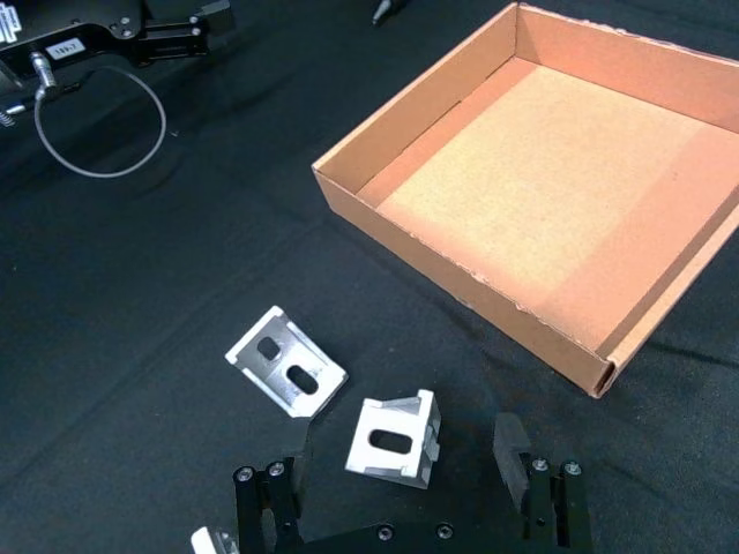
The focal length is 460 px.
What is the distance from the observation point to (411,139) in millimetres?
324

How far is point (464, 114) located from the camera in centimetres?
33.1

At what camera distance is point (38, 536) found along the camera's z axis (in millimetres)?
233

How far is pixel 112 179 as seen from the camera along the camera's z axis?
1.249ft

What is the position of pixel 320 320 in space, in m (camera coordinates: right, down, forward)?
(-0.028, 0.025, 0.266)

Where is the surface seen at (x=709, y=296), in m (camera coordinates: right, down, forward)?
(0.171, 0.009, 0.226)

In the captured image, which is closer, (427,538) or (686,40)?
(427,538)

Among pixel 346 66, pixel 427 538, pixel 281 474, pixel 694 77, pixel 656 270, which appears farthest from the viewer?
pixel 346 66

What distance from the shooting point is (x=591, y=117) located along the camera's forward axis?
306 millimetres

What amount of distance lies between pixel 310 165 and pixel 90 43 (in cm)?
16.1

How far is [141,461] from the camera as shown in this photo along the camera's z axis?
9.56 inches

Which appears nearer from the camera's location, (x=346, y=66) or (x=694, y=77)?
(x=694, y=77)

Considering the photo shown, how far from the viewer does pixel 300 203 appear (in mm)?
319

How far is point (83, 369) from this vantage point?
11.13 inches

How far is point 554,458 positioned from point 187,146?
35.5cm

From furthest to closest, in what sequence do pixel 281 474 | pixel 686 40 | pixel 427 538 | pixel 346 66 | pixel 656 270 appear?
pixel 346 66 → pixel 686 40 → pixel 656 270 → pixel 281 474 → pixel 427 538

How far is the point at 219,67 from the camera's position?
0.44 metres

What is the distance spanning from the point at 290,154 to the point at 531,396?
0.24 m

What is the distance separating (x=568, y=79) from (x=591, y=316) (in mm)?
195

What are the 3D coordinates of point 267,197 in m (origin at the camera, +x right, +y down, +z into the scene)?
(-0.073, -0.058, 0.329)

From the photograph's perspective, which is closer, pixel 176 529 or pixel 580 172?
pixel 176 529

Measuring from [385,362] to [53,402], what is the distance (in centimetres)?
20.6

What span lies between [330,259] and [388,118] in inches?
3.95
